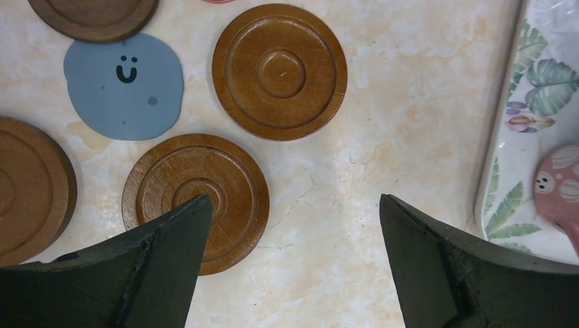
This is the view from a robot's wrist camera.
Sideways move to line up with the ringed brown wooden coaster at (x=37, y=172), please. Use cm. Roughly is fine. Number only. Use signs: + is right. -18
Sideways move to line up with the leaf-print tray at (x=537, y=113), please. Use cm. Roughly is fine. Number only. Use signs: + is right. 24
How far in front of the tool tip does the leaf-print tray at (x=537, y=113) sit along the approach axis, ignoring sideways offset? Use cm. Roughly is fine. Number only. 14
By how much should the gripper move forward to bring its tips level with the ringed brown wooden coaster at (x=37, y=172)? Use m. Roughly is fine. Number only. 0.05
